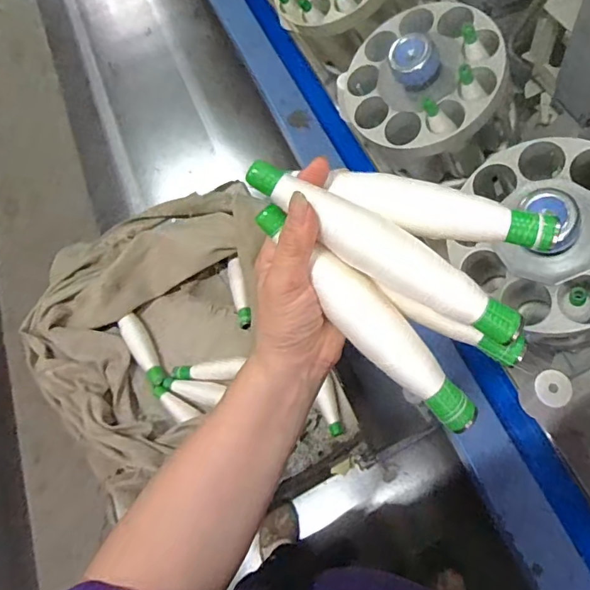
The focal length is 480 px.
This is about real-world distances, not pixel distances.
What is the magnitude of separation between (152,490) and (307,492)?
1.009 meters

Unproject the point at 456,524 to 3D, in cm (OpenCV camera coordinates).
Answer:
(40.8, 56.8, 120.7)

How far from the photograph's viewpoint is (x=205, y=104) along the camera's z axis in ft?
6.306

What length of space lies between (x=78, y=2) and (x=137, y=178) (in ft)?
3.380

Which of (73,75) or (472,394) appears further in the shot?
(73,75)

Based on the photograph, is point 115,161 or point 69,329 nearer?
point 69,329

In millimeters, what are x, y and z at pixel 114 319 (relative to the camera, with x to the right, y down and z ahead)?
(-313, 39, 938)

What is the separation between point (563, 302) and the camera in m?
0.531

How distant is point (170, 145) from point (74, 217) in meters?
0.416

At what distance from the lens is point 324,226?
0.984 ft

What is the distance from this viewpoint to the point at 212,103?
191.2cm

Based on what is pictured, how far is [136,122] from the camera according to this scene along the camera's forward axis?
6.312ft

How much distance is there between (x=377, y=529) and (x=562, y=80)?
3.677 feet

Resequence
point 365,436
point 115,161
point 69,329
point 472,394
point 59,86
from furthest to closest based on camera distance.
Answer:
point 59,86
point 115,161
point 365,436
point 472,394
point 69,329

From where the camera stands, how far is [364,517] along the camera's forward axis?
1228 millimetres

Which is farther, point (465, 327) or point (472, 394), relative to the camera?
point (472, 394)

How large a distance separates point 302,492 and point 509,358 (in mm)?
1056

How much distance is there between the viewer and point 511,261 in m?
0.562

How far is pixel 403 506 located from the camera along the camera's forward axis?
1.256 m

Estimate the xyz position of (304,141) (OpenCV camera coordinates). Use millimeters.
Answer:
(33, -461, 1428)

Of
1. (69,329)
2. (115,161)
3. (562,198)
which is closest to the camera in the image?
(562,198)

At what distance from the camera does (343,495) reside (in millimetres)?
1249

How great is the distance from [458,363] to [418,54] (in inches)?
26.89
